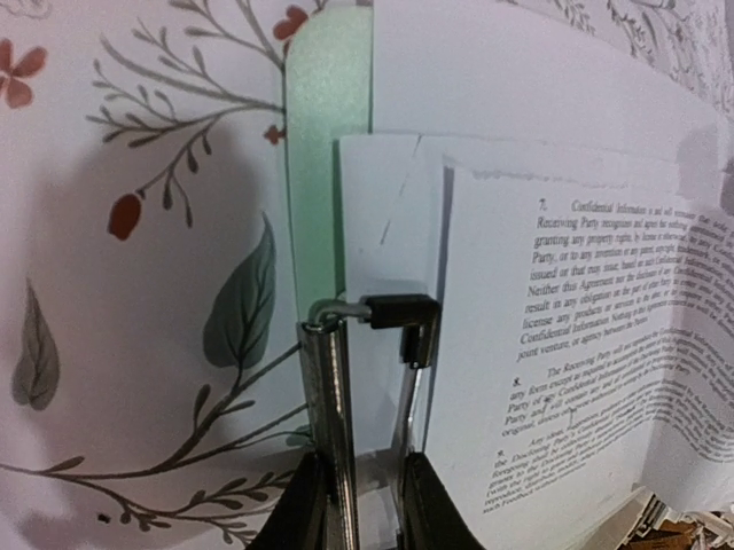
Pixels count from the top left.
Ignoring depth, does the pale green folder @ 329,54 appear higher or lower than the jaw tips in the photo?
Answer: higher
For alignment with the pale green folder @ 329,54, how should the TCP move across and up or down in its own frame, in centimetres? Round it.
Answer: left by 1 centimetre; up by 10 centimetres
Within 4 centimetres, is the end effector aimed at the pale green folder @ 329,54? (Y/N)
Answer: N
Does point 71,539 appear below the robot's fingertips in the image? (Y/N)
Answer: Y
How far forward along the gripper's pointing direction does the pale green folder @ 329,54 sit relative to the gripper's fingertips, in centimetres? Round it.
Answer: 2 centimetres
